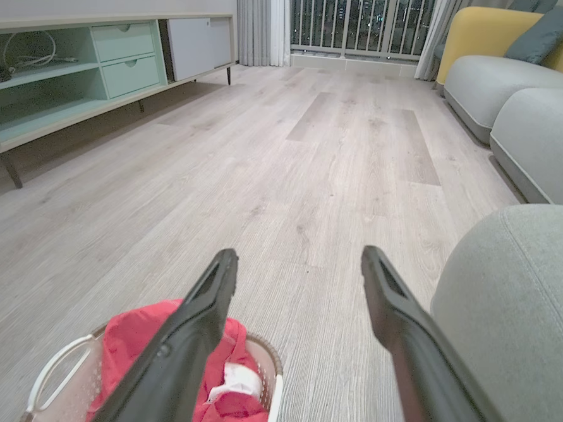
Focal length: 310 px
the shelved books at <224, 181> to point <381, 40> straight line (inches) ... not in frame
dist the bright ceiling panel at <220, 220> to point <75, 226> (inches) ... bright ceiling panel not visible
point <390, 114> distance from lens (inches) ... 85.6
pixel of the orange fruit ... not found
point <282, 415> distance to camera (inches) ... 21.0
